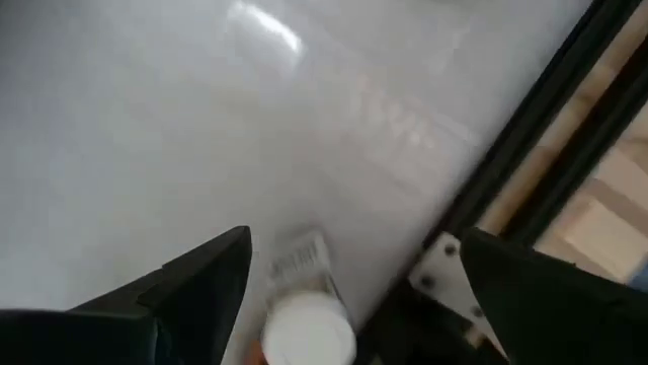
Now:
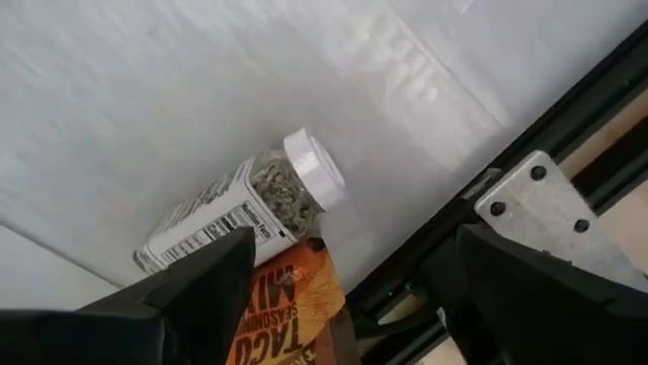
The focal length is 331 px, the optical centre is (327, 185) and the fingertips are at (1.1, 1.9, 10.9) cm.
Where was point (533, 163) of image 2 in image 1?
[444, 243]
